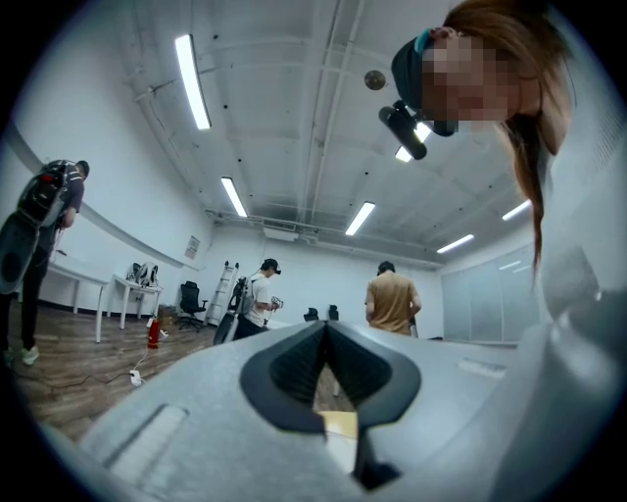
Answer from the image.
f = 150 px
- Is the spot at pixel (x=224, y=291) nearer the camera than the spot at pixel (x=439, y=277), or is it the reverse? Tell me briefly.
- Closer: the spot at pixel (x=224, y=291)
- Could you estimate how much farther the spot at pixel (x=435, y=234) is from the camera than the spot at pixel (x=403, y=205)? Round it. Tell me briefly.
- Depth difference is 0.8 metres.
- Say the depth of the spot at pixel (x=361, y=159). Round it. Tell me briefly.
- It's about 2.2 metres away.
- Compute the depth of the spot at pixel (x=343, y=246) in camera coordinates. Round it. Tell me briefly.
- I'd estimate 3.7 metres.
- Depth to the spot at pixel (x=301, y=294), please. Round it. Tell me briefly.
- Its depth is about 3.5 metres.
